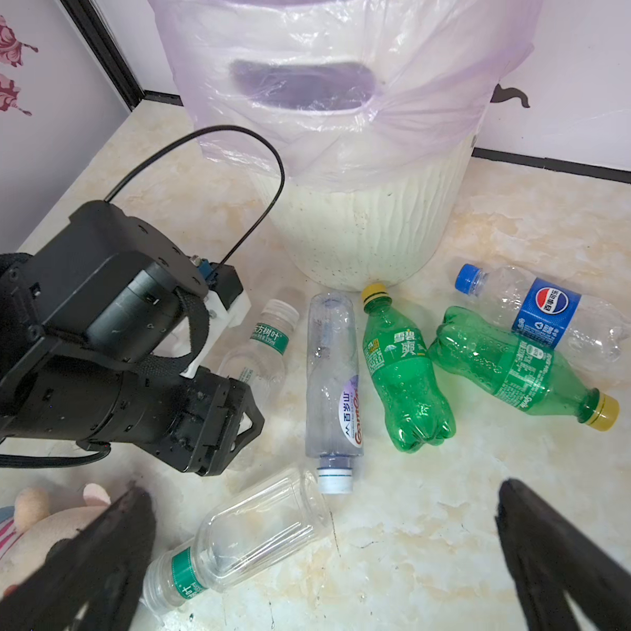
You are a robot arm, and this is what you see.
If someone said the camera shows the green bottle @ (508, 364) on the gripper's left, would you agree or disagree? disagree
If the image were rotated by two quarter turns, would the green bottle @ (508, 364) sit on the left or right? left
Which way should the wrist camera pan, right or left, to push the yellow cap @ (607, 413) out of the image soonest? left
